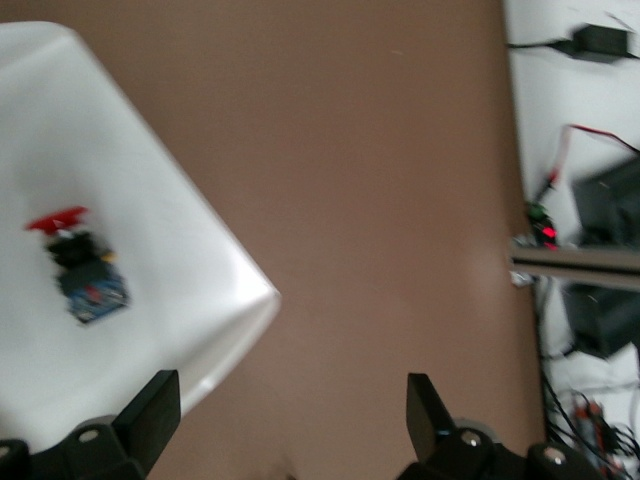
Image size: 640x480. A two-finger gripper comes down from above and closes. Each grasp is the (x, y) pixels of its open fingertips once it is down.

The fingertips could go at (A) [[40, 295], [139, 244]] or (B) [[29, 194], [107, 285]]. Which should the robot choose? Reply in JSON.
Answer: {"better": "A", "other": "finger_hits_object"}

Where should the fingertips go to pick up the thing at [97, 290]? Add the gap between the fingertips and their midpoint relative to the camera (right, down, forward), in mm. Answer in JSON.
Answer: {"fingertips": [[47, 286], [127, 243]], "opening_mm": 61, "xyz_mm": [-173, 17, 283]}

